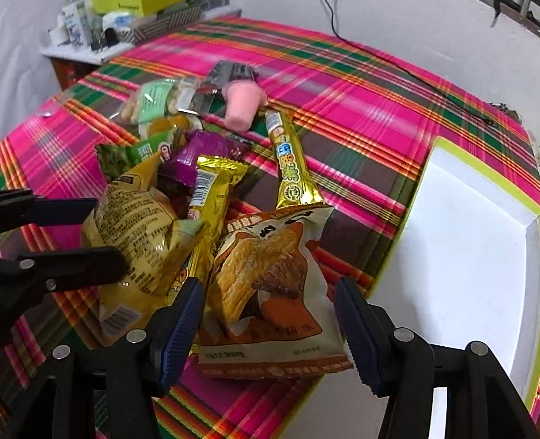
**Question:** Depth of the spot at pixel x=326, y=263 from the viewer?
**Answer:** 18.2 cm.

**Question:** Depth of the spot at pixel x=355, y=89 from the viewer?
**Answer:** 32.5 cm.

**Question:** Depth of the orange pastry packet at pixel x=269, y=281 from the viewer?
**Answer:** 11.7 cm.

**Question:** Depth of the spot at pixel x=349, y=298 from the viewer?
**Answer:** 9.7 cm.

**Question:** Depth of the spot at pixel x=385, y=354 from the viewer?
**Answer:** 6.9 cm.

